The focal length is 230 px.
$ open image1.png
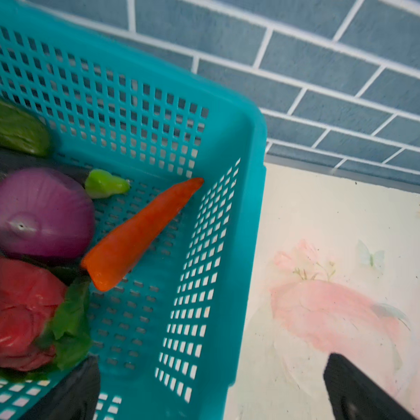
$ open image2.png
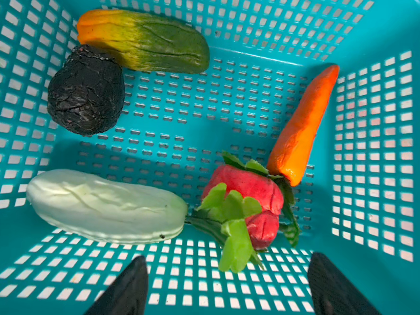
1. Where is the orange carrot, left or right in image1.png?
left
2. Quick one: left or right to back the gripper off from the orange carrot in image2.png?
left
